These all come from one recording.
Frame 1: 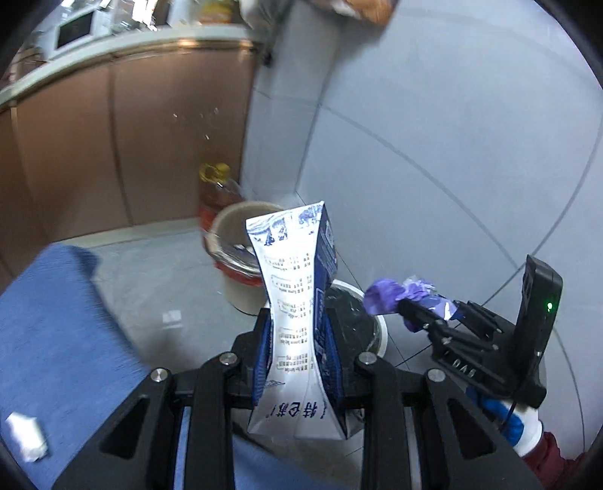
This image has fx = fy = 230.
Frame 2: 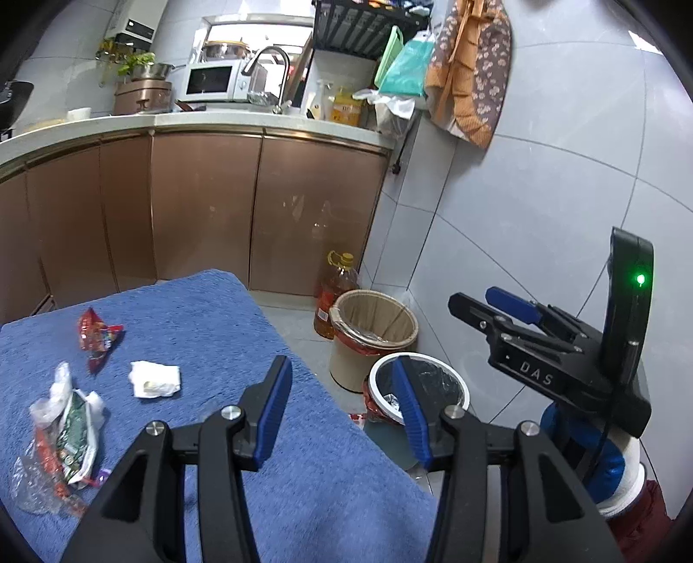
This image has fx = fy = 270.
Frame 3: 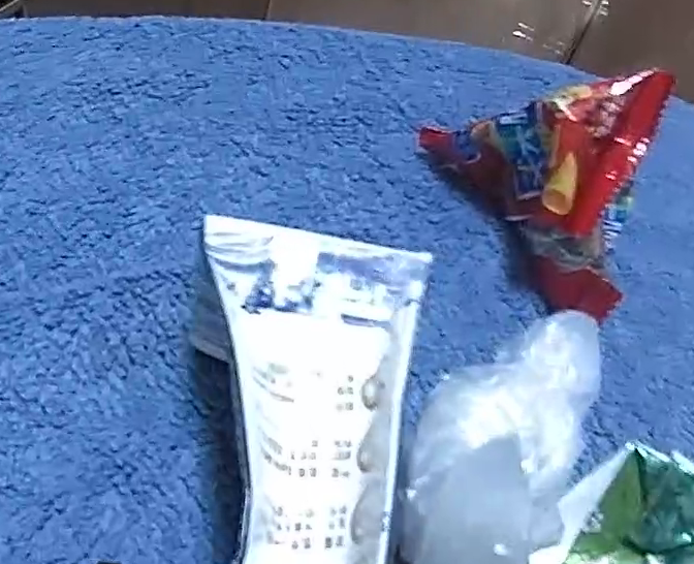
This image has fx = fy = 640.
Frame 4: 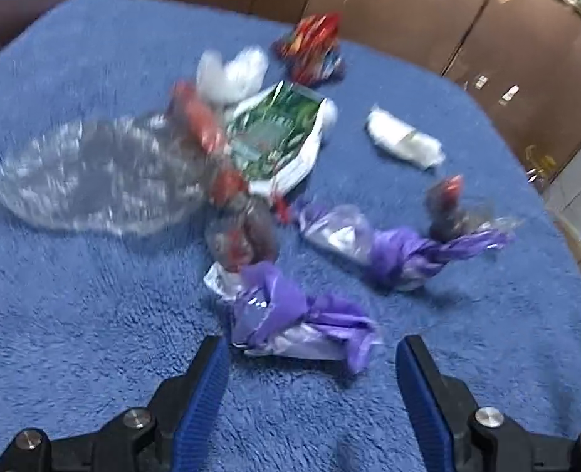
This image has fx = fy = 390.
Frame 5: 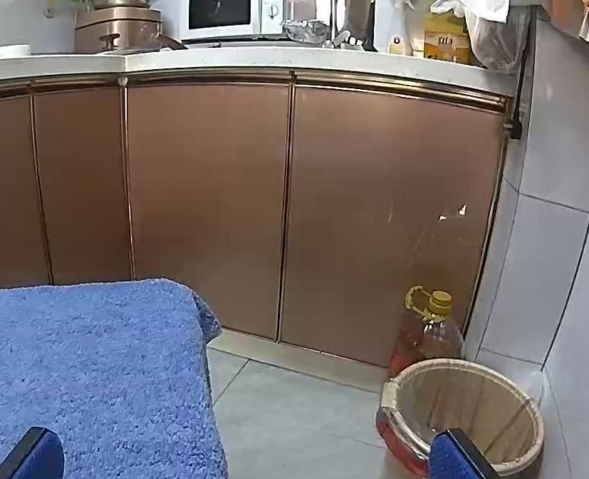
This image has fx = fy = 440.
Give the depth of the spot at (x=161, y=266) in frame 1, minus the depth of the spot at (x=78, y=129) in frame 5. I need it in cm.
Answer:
-14.0 cm.
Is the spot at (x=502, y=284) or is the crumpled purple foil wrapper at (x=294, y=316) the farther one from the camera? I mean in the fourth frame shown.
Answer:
The spot at (x=502, y=284).
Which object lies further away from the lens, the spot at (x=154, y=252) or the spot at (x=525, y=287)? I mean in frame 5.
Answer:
The spot at (x=154, y=252).
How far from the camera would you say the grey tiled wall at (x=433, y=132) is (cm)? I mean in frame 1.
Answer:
28.6 cm.
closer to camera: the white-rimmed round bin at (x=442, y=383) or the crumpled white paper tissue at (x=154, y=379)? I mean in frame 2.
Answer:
The crumpled white paper tissue.
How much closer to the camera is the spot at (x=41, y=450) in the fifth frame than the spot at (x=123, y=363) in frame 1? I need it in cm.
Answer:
8.3 cm.
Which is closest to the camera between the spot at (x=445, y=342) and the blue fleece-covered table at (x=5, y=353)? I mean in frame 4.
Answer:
The blue fleece-covered table at (x=5, y=353).
